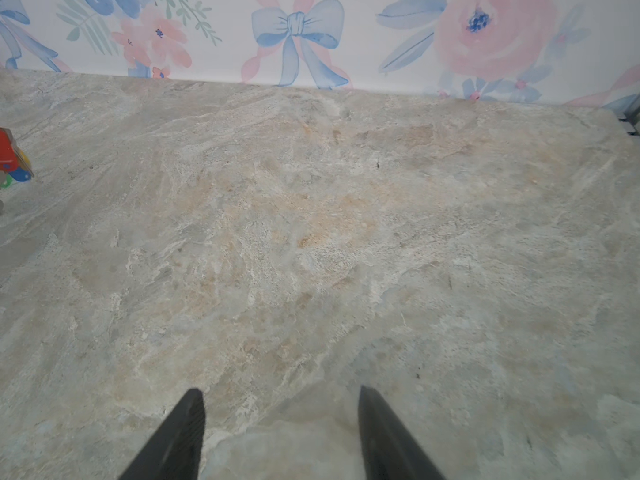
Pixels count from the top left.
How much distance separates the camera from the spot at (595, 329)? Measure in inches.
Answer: It's about 11.3in away.
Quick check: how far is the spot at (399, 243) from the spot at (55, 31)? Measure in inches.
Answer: approx 27.4in
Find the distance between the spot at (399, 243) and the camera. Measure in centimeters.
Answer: Somewhere near 32.7cm.
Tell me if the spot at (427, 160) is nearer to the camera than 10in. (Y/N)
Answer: N
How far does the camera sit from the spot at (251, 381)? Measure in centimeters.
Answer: 24.4cm.
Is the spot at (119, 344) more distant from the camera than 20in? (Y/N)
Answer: N
